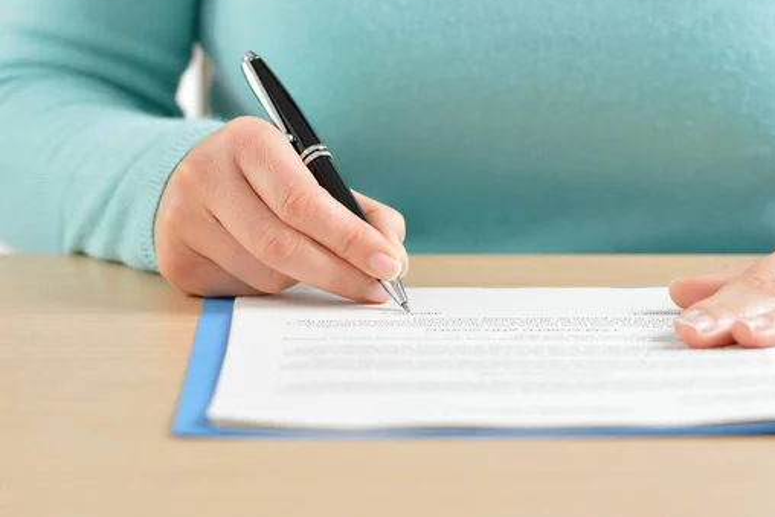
Operator: Say which is nearer to the lens: the document or the sweater cuff seen at column 157, row 188.
Robot: The document
Operator: Quick one: depth of the pen clip?
Robot: 70.0 centimeters
Operator: Can you tell me which is farther away, the spot at pixel column 685, row 118 or the spot at pixel column 731, row 333?
Robot: The spot at pixel column 685, row 118
Operator: What's the range from the camera to the spot at pixel column 664, row 66?
Robot: 83.7 centimeters
Operator: Need depth of the spot at pixel column 73, row 109 from the camera.
Robot: 83.2 centimeters
Operator: What is the Euclidean distance between the document seen at column 505, row 365 and the sweater cuff seen at column 157, row 188?
Robot: 19.5 centimeters
